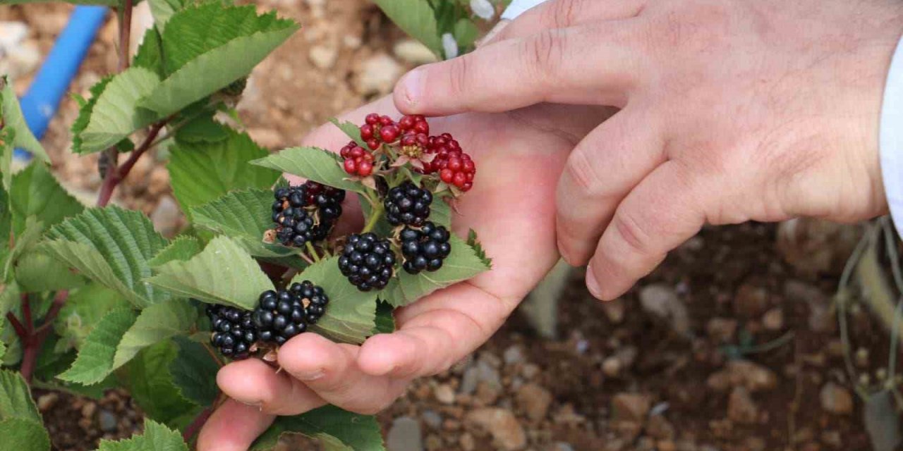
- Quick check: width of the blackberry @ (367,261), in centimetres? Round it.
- 2 cm
